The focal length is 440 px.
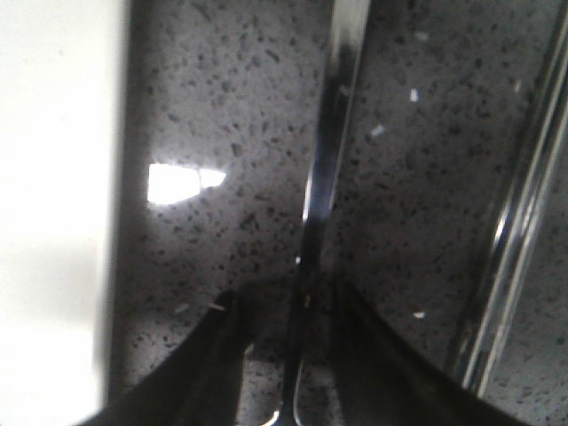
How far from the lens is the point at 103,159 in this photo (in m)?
0.110

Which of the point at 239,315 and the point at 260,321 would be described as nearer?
the point at 239,315

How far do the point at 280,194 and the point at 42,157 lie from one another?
6.0cm

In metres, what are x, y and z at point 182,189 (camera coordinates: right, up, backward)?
(-0.026, 0.003, -0.114)

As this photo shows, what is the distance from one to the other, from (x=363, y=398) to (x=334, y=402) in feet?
0.180

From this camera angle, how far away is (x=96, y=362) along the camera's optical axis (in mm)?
123

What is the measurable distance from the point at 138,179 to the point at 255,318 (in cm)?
5.0

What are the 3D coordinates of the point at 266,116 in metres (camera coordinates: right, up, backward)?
(-0.004, 0.022, -0.110)

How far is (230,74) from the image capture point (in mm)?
108

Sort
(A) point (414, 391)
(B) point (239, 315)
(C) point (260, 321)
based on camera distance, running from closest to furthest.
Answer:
(A) point (414, 391), (B) point (239, 315), (C) point (260, 321)

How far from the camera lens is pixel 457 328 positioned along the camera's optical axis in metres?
0.127

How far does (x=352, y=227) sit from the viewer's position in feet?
0.389

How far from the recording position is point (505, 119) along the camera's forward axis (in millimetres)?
112

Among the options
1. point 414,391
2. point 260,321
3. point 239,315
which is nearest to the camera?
point 414,391

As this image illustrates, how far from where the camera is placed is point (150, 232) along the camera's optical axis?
11.7 centimetres

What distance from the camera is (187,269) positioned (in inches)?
4.73

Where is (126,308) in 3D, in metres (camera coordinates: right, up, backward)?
(-0.043, -0.029, -0.123)

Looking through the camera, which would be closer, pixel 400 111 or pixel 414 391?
pixel 414 391

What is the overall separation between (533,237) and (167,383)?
0.102 m

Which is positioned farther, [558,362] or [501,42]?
[558,362]

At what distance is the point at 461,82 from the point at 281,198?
5.4cm

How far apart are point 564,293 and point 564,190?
0.031 m

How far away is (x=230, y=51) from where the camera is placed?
10.6cm
